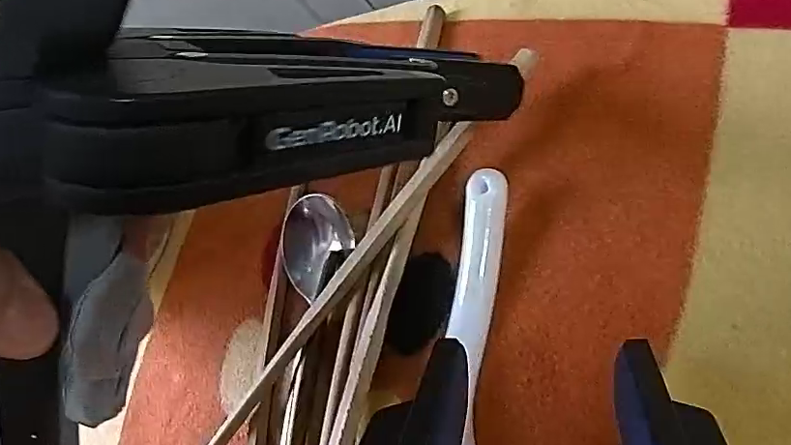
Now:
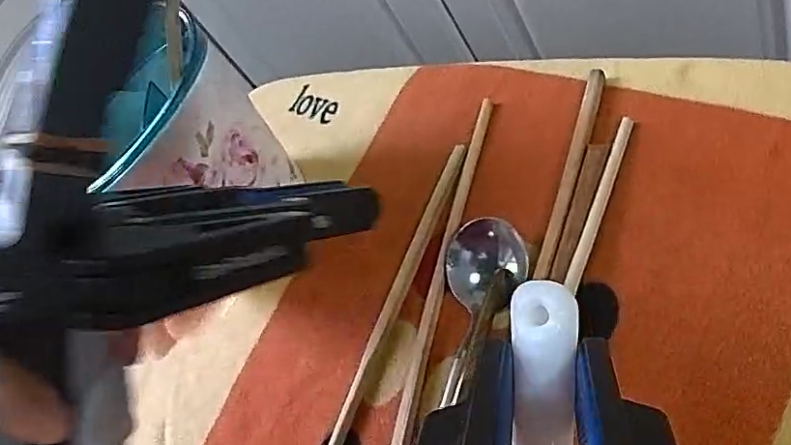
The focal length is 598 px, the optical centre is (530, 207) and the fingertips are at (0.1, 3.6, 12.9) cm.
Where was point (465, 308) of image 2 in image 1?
[302, 297]
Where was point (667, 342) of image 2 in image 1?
[510, 319]
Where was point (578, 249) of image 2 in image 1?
[409, 214]
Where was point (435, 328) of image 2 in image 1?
[277, 324]
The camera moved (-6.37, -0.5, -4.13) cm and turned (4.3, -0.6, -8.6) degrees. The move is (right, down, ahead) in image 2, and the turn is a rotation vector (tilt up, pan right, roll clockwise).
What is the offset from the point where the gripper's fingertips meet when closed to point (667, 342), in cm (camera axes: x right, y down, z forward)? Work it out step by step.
Same point in image 1: (510, 319)
Lens distortion: small
Corrected for the turn = (510, 319) rotated by (-4.3, 0.6, 8.6) degrees = (496, 362)
Disparity in x = 496 - 667 = -171 px
Pixels from centre = 496 - 530 = -34 px
Depth = (focal length * move right - pixels from centre * move ahead) / disparity = (598 * (-6.37) - (-34) * (-4.13)) / (-171) = (-3809.26 - 140.42) / (-171) = -3949.68 / (-171) = 23.1 cm
Right of the camera ~ 5.5 cm
Down from the camera ~ 5.4 cm
Offset = (right, down, depth) - fingertips = (5.5, 5.4, 23.1) - (0.1, 3.6, 12.9) = (5.4, 1.8, 10.2) cm
Between the fingers? no
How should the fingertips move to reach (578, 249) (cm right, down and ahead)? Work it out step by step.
Same point in image 1: (409, 214)
Lens distortion: small
Corrected for the turn = (409, 214) rotated by (-4.3, 0.6, 8.6) degrees = (412, 241)
Disparity in x = 412 - 578 = -166 px
Pixels from centre = 412 - 530 = -118 px
Depth = (focal length * move right - pixels from centre * move ahead) / disparity = (598 * (-6.37) - (-118) * (-4.13)) / (-166) = (-3809.26 - 487.34) / (-166) = -4296.6 / (-166) = 25.9 cm
Right of the camera = (x - centre x) * depth / focal length = (578 - 530) * 25.9 / 598 = 2.1 cm
Down from the camera = (y - centre y) * depth / focal length = (249 - 207) * 25.9 / 598 = 1.8 cm
Offset = (right, down, depth) - fingertips = (2.1, 1.8, 25.9) - (0.1, 3.6, 12.9) = (2.0, -1.8, 13.0) cm
Between the fingers? no
